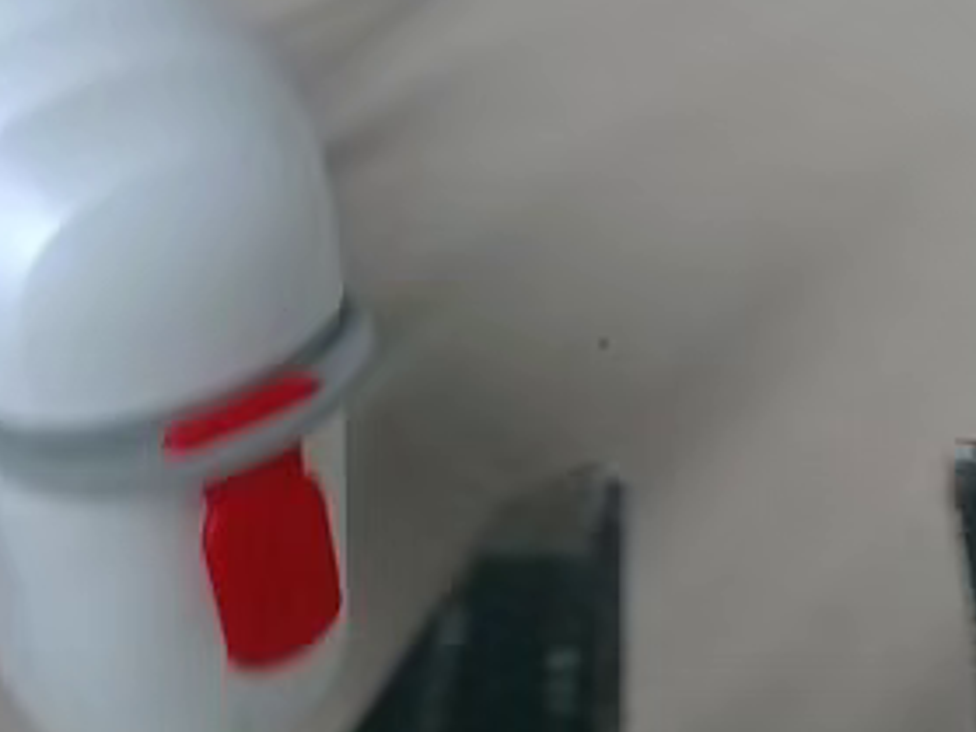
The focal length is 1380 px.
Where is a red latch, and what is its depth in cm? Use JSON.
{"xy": [271, 551], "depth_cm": 14.2}
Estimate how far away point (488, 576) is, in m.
0.076
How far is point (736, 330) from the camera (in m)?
0.270
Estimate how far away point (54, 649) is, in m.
0.147
